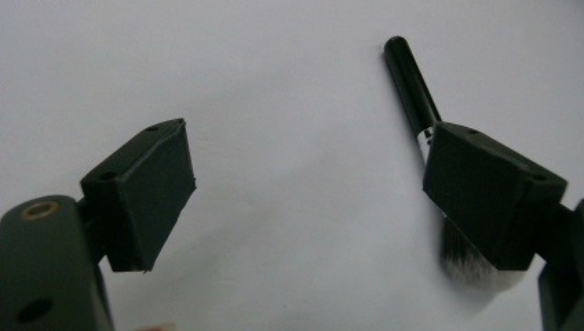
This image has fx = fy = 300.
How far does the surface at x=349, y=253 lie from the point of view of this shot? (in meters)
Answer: It's about 0.149 m away.
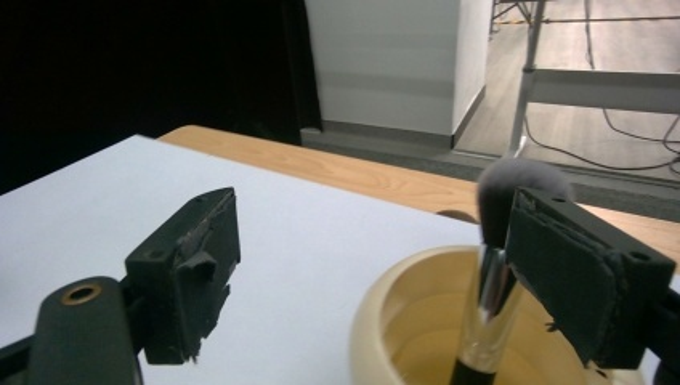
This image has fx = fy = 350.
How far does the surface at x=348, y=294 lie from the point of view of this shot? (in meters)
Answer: It's about 0.272 m away.
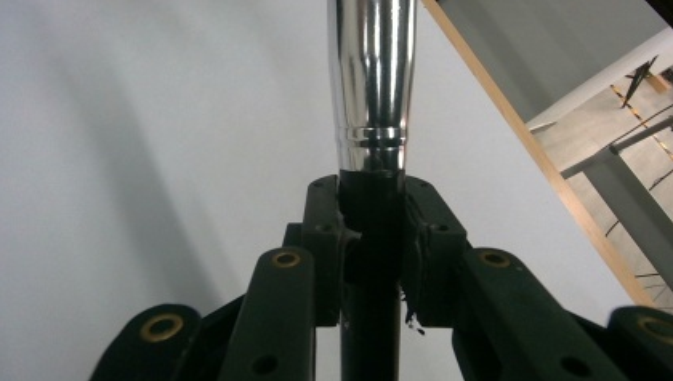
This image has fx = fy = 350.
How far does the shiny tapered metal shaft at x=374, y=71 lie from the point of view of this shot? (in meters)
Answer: It's about 0.081 m away.
